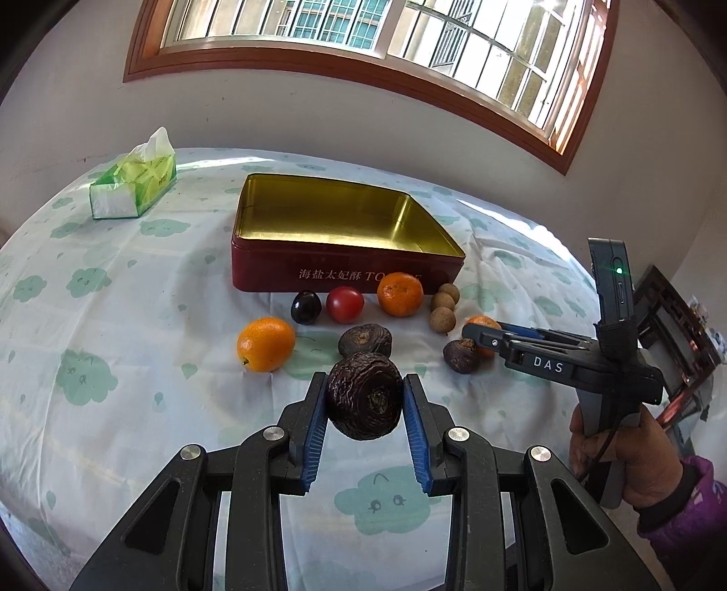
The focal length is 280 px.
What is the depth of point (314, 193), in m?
0.357
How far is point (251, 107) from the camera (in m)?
0.556
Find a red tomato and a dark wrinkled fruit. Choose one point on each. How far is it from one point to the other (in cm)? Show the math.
Red tomato: at (344, 302), depth ≈ 22.0 cm
Dark wrinkled fruit: at (364, 393), depth ≈ 10.4 cm
Difference across the image ≈ 4.0 cm
Depth difference = 22.0 − 10.4 = 11.6 cm
Straight-line distance = √(difference across the image² + depth difference²) = √(4.0² + 11.6²) = 12.3 cm
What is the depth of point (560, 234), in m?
0.970
